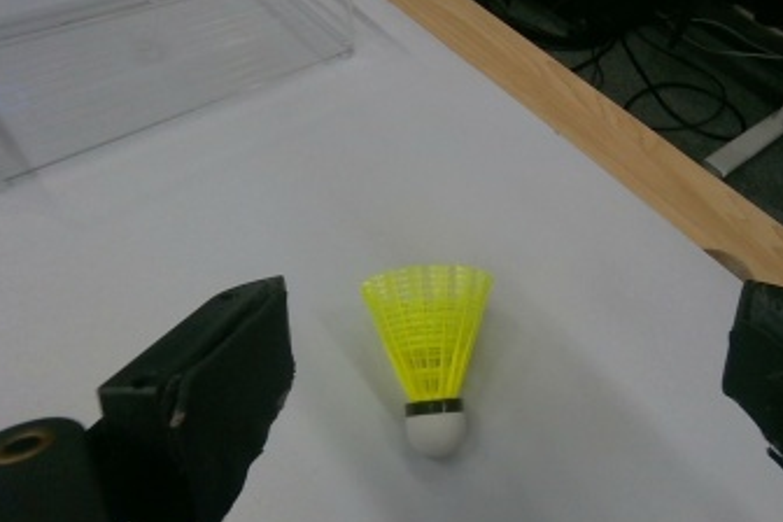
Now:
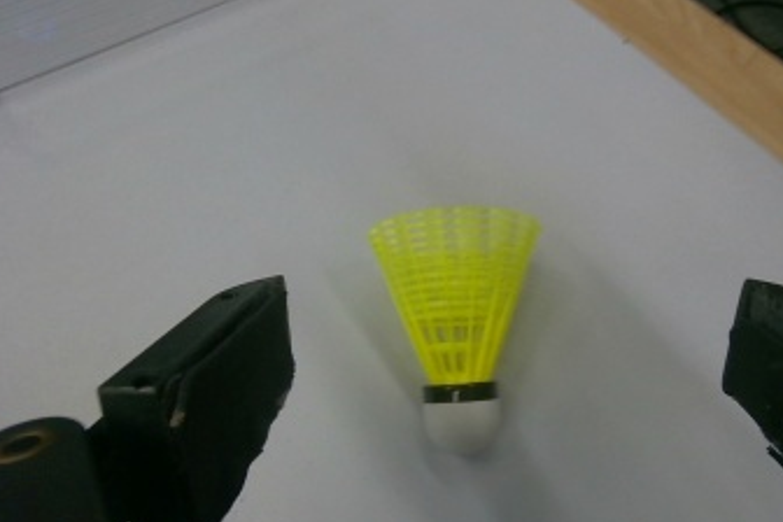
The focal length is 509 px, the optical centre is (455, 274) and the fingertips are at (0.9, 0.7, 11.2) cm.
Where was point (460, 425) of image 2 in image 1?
[436, 432]
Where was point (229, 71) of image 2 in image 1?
[231, 154]
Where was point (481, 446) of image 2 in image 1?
[452, 449]
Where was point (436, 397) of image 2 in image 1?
[416, 410]
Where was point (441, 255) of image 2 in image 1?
[420, 301]
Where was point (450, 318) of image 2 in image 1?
[427, 348]
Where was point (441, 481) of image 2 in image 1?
[419, 481]
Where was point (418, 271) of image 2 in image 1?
[402, 313]
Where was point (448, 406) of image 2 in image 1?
[426, 417]
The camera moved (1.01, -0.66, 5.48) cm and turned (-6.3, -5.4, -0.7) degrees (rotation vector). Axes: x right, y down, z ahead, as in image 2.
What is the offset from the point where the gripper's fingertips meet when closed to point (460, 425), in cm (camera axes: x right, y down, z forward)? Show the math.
Match in image 1: (436, 432)
Lens distortion: small
With the camera's turn undone = (436, 432) rotated by (6.3, 5.4, 0.7) degrees = (482, 373)
Disparity in y = 373 − 425 = -52 px
Pixels from centre = 373 − 274 = 99 px
Depth = (focal length × move down − pixels from centre × move ahead) / disparity = (509 × (-0.66) − 99 × 5.48) / (-52) = (-335.94 − 542.52) / (-52) = -878.46 / (-52) = 16.9 cm
Right of the camera = (x − centre x) × depth / focal length = (460 − 455) × 16.9 / 509 = 0.2 cm
Down from the camera = (y − centre y) × depth / focal length = (425 − 274) × 16.9 / 509 = 5.0 cm
From the fingertips = (right, down, depth) − fingertips = (0.2, 5.0, 16.9) − (0.9, 0.7, 11.2) = (-0.7, 4.3, 5.7) cm
Between the fingers? no
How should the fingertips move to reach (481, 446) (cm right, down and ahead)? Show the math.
Match in image 1: (452, 449)
Lens distortion: small
With the camera's turn undone = (452, 449) rotated by (6.3, 5.4, 0.7) degrees = (498, 389)
Disparity in y = 389 − 446 = -57 px
Pixels from centre = 389 − 274 = 115 px
Depth = (focal length × move down − pixels from centre × move ahead) / disparity = (509 × (-0.66) − 115 × 5.48) / (-57) = (-335.94 − 630.2) / (-57) = -966.14 / (-57) = 16.9 cm
Right of the camera = (x − centre x) × depth / focal length = (481 − 455) × 16.9 / 509 = 0.9 cm
Down from the camera = (y − centre y) × depth / focal length = (446 − 274) × 16.9 / 509 = 5.7 cm
From the fingertips = (right, down, depth) − fingertips = (0.9, 5.7, 16.9) − (0.9, 0.7, 11.2) = (0.0, 5.0, 5.7) cm
Between the fingers? no
